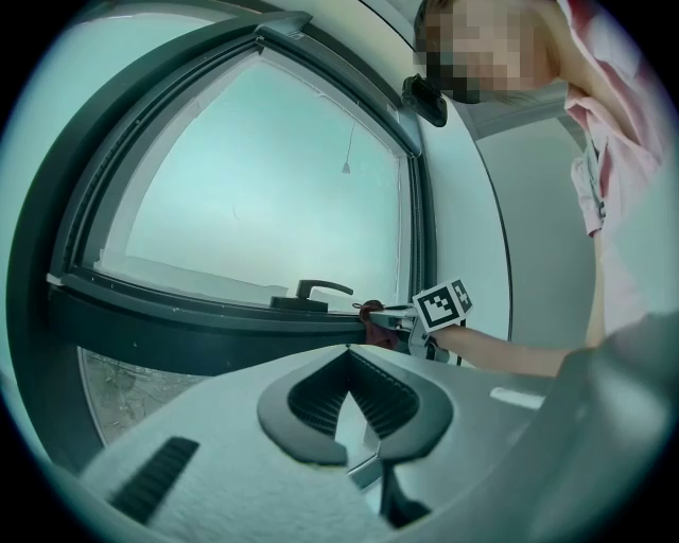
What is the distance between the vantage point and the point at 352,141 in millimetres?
483

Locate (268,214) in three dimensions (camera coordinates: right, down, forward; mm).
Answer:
(-149, -110, 301)

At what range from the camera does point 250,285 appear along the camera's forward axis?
27.0cm

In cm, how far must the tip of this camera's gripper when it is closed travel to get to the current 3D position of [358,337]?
25.1

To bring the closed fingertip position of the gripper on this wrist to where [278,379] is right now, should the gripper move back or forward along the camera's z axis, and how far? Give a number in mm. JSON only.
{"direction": "back", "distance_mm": 44}

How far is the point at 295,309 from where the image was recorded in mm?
282

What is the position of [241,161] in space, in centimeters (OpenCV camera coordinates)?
(-20.9, -22.2, 26.4)

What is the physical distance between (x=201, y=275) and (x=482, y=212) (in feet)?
2.691

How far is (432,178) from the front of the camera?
2.060ft

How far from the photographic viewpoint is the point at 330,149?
41.6cm

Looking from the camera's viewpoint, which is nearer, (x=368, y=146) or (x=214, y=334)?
(x=214, y=334)

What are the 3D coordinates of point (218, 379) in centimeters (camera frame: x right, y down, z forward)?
(-6.1, 5.5, 5.8)

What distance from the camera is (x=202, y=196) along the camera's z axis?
221 mm

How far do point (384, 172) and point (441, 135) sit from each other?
0.467 m

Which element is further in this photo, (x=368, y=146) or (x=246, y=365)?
(x=368, y=146)

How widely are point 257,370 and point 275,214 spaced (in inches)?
12.01

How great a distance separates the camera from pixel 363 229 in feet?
1.558

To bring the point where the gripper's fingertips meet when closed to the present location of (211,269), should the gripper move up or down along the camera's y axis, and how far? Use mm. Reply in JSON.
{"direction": "up", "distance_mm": 51}

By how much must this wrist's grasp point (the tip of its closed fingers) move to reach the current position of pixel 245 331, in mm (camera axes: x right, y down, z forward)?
(-146, 37, 91)

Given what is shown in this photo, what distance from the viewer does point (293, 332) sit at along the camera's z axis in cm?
24.2

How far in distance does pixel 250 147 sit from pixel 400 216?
55.9cm

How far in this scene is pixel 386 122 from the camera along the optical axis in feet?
1.630

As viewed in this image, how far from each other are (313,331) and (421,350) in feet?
0.647

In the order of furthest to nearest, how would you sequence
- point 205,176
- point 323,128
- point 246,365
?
point 323,128 > point 205,176 > point 246,365

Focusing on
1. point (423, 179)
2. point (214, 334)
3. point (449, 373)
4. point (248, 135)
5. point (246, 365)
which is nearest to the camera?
point (449, 373)

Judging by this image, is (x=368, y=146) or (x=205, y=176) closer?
(x=205, y=176)

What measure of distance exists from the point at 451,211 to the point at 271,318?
70.6 centimetres
